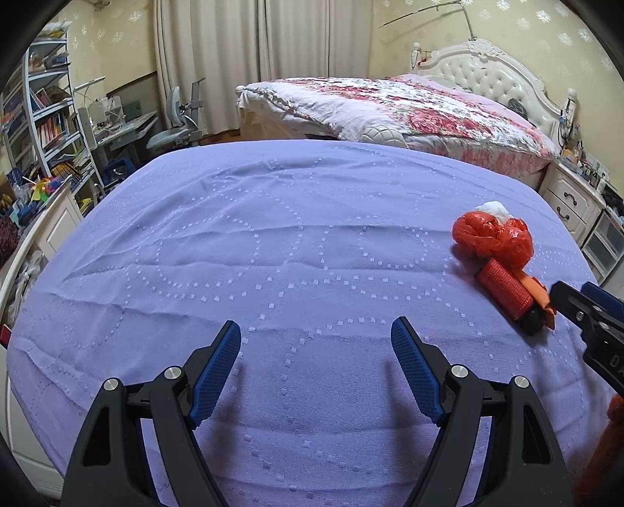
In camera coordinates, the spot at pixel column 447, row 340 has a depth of 5.1in.
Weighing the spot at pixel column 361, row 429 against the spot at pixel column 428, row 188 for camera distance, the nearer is the spot at pixel column 361, row 429.
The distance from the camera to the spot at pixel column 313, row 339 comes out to 5.3in.
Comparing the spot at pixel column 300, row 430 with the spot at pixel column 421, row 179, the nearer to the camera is the spot at pixel column 300, row 430.
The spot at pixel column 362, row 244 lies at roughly 7.4in from the camera.
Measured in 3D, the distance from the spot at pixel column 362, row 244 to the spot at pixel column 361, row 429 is 5.3in.
